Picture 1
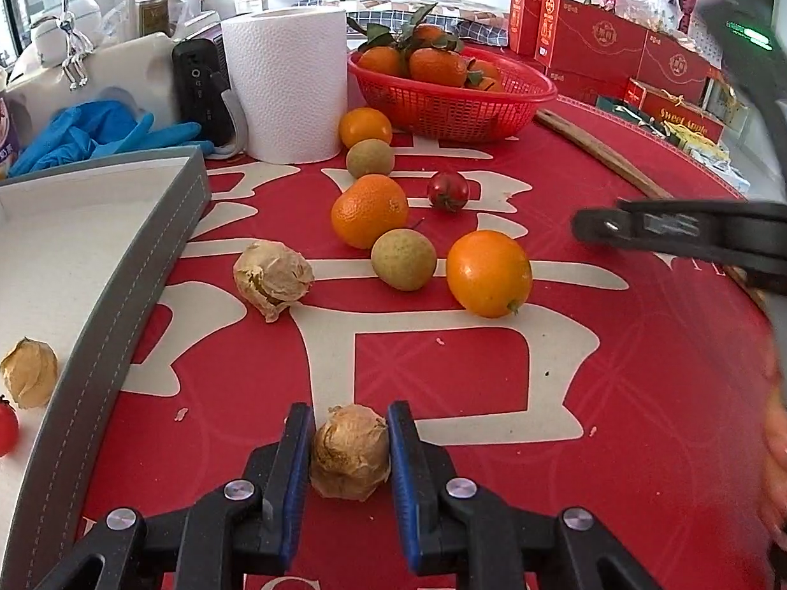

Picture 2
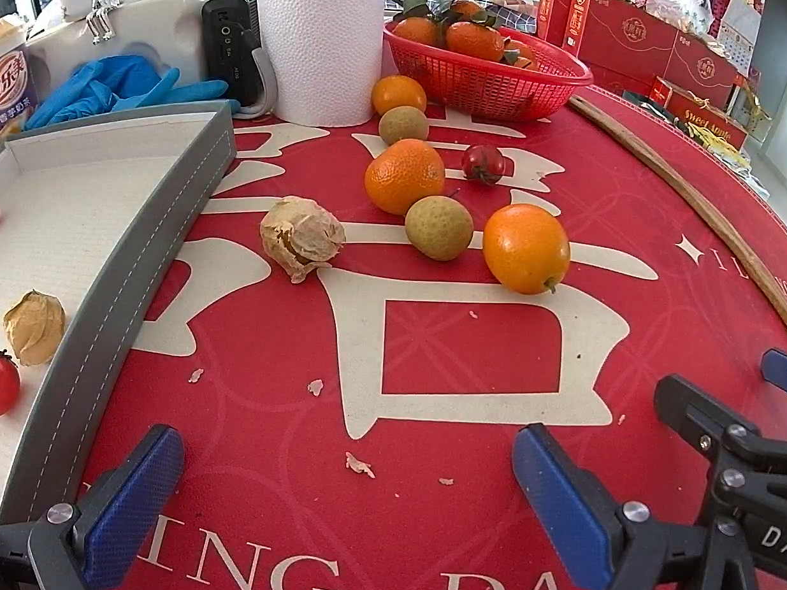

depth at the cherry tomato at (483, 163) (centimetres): 17
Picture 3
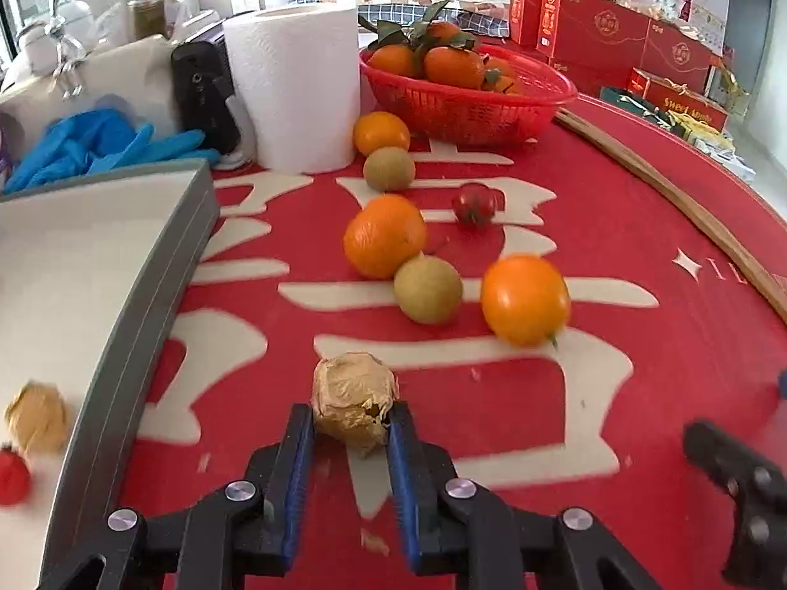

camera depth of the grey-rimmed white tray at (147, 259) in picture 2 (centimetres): 13
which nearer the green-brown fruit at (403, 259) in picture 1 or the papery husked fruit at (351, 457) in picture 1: papery husked fruit
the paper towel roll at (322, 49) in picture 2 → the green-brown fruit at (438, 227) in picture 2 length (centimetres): 14
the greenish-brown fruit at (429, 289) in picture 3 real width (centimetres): 3
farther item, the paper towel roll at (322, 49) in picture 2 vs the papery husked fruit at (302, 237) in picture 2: paper towel roll
